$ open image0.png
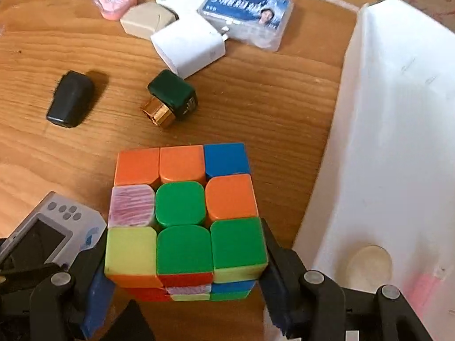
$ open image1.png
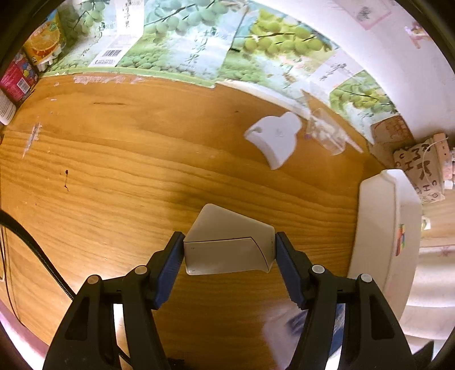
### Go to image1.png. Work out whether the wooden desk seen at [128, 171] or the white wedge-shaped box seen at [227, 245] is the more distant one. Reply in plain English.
Comparing how far the wooden desk seen at [128, 171] and the white wedge-shaped box seen at [227, 245] are from the camera, the farther is the wooden desk.

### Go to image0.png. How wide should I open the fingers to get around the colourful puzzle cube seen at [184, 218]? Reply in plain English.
The colourful puzzle cube seen at [184, 218] is approximately 1.8 centimeters in width.

